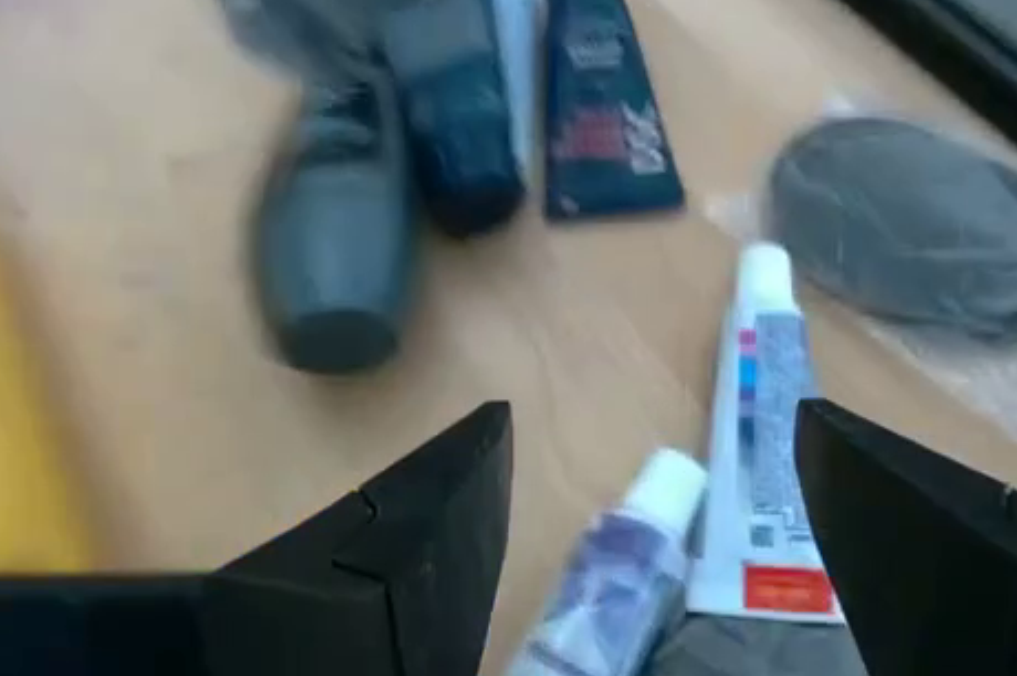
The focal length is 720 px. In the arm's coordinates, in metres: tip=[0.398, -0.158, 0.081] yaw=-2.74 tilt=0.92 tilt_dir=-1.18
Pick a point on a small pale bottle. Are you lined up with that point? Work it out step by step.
Small pale bottle: pixel (613, 566)
Where the gripper would land if it went straight down: (620, 542)
Offset right in the picture ≈ -0.001 m
Offset up in the picture ≈ -0.005 m
Picture right, in the arm's axes = (cos(yaw), sin(yaw)) = (cos(-2.74), sin(-2.74)) = (-0.920, -0.391)
Picture up, in the arm's axes = (-sin(yaw), cos(yaw)) = (0.391, -0.920)
Move = offset right × picture right + offset up × picture up = -0.001 × (-0.920, -0.391) + (-0.005) × (0.391, -0.920) = (-0.001, 0.005) m
Goal = tip + move = (0.398, -0.158) + (-0.001, 0.005) = (0.397, -0.153) m
Length of the move = √((-0.001)² + 0.005²) = 0.005 m
Lined up (within 0.02 m)? 0.005 < 0.02, so yes
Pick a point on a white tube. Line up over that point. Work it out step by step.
White tube: pixel (761, 436)
Where the gripper would land if it went straight down: (620, 542)
Offset right in the picture ≈ 0.037 m
Offset up in the picture ≈ 0.028 m
Picture right, in the arm's axes = (cos(yaw), sin(yaw)) = (cos(-2.74), sin(-2.74)) = (-0.920, -0.391)
Picture up, in the arm's axes = (-sin(yaw), cos(yaw)) = (0.391, -0.920)
Move = offset right × picture right + offset up × picture up = 0.037 × (-0.920, -0.391) + 0.028 × (0.391, -0.920) = (-0.023, -0.040) m
Goal = tip + move = (0.398, -0.158) + (-0.023, -0.040) = (0.375, -0.198) m
Length of the move = √((-0.023)² + (-0.040)²) = 0.046 m
Lined up before the move (within 0.02 m)? 0.046 ≥ 0.02, so no
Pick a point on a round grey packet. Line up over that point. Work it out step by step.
Round grey packet: pixel (934, 226)
Where the gripper would land if it went straight down: (620, 542)
Offset right in the picture ≈ 0.101 m
Offset up in the picture ≈ 0.099 m
Picture right, in the arm's axes = (cos(yaw), sin(yaw)) = (cos(-2.74), sin(-2.74)) = (-0.920, -0.391)
Picture up, in the arm's axes = (-sin(yaw), cos(yaw)) = (0.391, -0.920)
Move = offset right × picture right + offset up × picture up = 0.101 × (-0.920, -0.391) + 0.099 × (0.391, -0.920) = (-0.054, -0.131) m
Goal = tip + move = (0.398, -0.158) + (-0.054, -0.131) = (0.344, -0.289) m
Length of the move = √((-0.054)² + (-0.131)²) = 0.142 m
Lined up before the move (within 0.02 m)? 0.142 ≥ 0.02, so no
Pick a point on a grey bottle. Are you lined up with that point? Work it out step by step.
Grey bottle: pixel (334, 237)
Where the gripper would land if it went straight down: (620, 542)
Offset right in the picture ≈ -0.071 m
Offset up in the picture ≈ 0.066 m
Picture right, in the arm's axes = (cos(yaw), sin(yaw)) = (cos(-2.74), sin(-2.74)) = (-0.920, -0.391)
Picture up, in the arm's axes = (-sin(yaw), cos(yaw)) = (0.391, -0.920)
Move = offset right × picture right + offset up × picture up = -0.071 × (-0.920, -0.391) + 0.066 × (0.391, -0.920) = (0.091, -0.033) m
Goal = tip + move = (0.398, -0.158) + (0.091, -0.033) = (0.489, -0.191) m
Length of the move = √(0.091² + (-0.033)²) = 0.097 m
Lined up (within 0.02 m)? 0.097 ≥ 0.02, so no
